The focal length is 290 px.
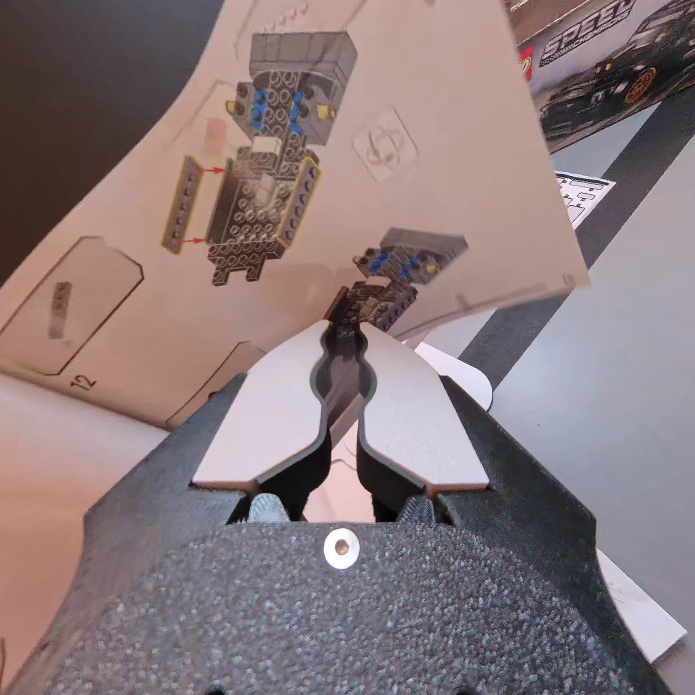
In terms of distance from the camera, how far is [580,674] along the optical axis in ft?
0.123

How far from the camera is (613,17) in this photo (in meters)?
0.254

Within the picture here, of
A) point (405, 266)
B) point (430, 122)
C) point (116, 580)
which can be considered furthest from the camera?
point (405, 266)

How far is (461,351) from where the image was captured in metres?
0.310

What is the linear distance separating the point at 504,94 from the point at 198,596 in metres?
0.145

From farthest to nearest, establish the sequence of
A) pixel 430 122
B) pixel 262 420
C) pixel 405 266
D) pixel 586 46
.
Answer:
pixel 586 46
pixel 405 266
pixel 430 122
pixel 262 420

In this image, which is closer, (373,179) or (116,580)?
(116,580)

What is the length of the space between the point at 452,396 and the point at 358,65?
0.361 feet

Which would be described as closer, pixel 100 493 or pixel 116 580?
pixel 116 580

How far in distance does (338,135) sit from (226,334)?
0.084 m

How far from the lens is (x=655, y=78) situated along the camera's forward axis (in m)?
0.301

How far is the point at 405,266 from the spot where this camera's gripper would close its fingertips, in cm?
4.0

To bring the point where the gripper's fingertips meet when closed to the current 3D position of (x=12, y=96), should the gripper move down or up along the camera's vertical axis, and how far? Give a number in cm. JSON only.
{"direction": "up", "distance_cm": 6.2}

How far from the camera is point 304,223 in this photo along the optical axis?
11.3cm

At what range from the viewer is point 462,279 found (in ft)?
0.423

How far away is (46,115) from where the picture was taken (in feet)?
0.283

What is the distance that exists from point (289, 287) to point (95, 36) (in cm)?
9.1

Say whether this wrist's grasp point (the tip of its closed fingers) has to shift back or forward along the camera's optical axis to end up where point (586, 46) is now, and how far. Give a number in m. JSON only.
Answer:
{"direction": "forward", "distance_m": 0.127}

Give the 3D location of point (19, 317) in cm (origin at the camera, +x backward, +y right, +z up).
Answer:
(-9.1, -10.2, 0.9)

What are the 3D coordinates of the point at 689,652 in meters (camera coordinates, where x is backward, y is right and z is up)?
(-0.166, 0.194, -0.173)

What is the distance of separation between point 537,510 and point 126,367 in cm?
12.9

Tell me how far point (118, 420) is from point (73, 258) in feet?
0.191

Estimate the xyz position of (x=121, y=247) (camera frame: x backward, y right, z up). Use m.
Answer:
(-0.094, -0.073, 0.032)

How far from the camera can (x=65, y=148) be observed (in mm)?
90

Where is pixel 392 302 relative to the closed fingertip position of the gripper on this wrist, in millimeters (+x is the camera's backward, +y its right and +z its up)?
(9, 22, 11)

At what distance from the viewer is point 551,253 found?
0.117 m

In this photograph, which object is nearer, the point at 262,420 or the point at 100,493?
the point at 262,420
